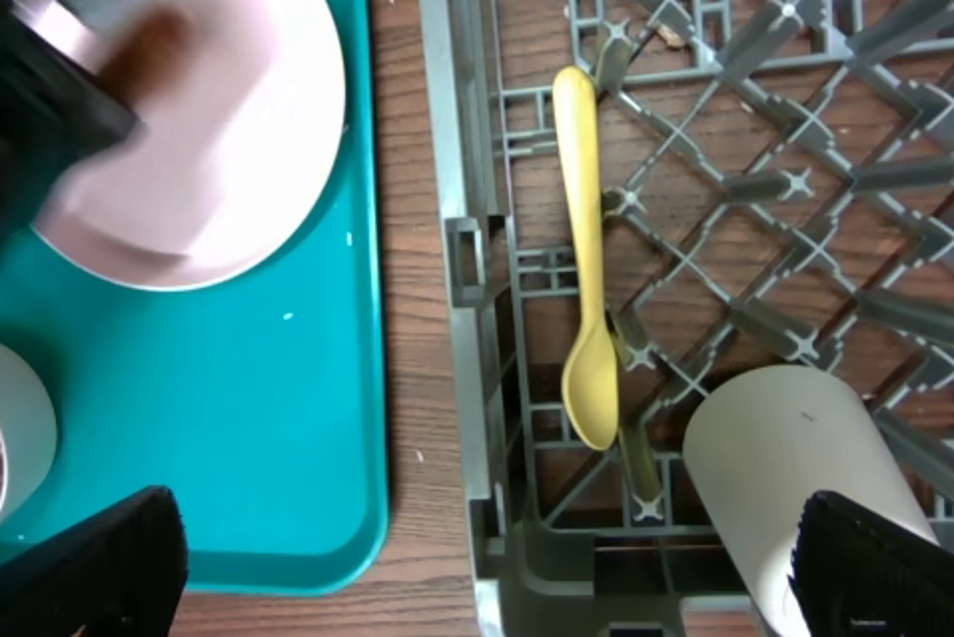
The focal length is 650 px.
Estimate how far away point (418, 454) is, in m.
0.326
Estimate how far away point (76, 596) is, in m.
0.072
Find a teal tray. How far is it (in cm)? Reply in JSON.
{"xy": [216, 382], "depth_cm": 33.6}
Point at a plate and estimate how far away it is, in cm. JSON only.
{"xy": [180, 208], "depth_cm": 32.5}
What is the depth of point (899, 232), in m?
0.278
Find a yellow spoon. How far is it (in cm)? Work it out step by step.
Pixel: (593, 358)
Edges: (580, 70), (592, 447)
Size in pixels = sqrt((592 - 580)^2 + (447 - 70)^2) = 377 px
Real size ≈ 15.0 cm
Distance from the camera = focal length * real size / size in pixels = 650 * 15.0 / 377 = 25.9 cm
